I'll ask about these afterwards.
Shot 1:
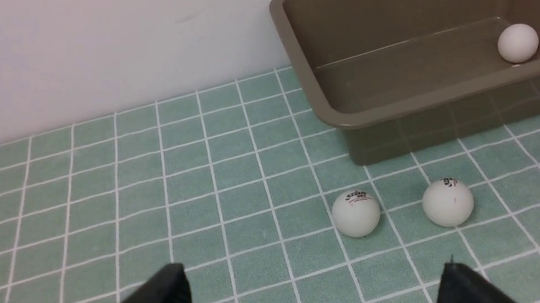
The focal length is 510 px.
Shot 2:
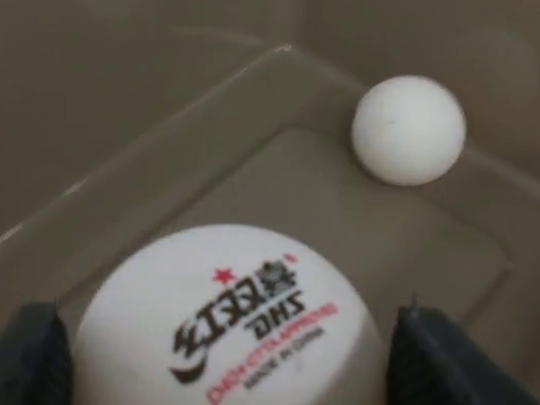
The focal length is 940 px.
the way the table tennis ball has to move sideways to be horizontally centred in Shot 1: left.
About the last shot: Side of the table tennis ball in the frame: right.
